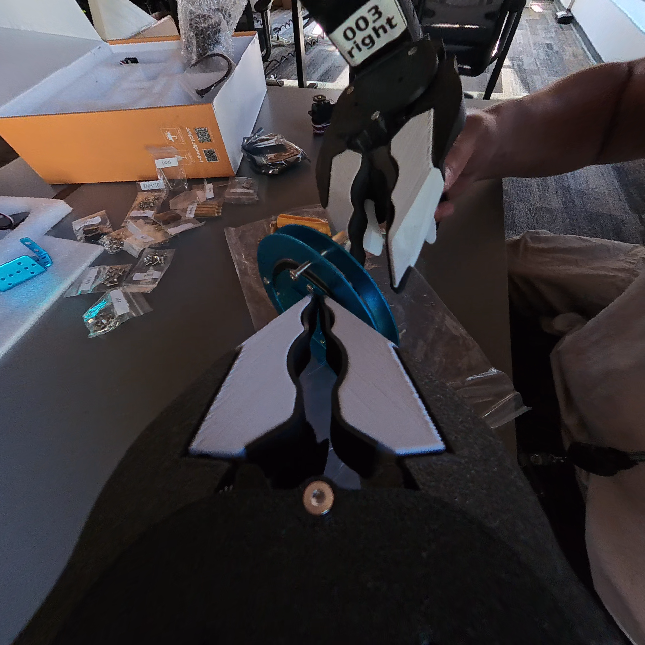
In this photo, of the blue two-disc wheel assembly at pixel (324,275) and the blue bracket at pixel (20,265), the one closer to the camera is the blue two-disc wheel assembly.
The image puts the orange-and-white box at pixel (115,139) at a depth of 349mm.
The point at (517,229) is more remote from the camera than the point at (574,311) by 988mm.
